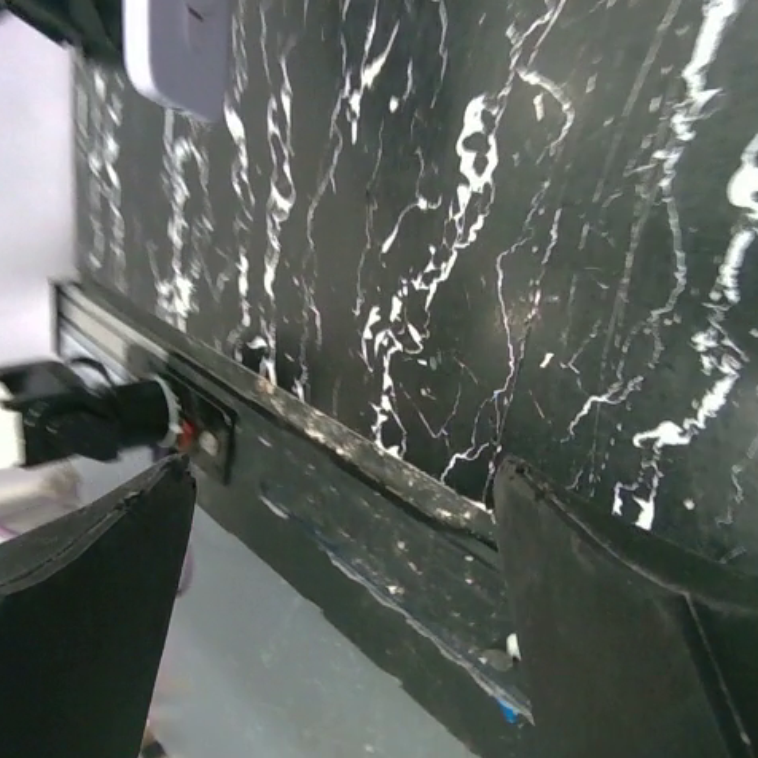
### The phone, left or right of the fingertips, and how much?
The arm's lateral step to align the jaws with the phone is 79 mm to the left.

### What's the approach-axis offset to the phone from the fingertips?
The approach-axis offset between the TCP and the phone is 228 mm.

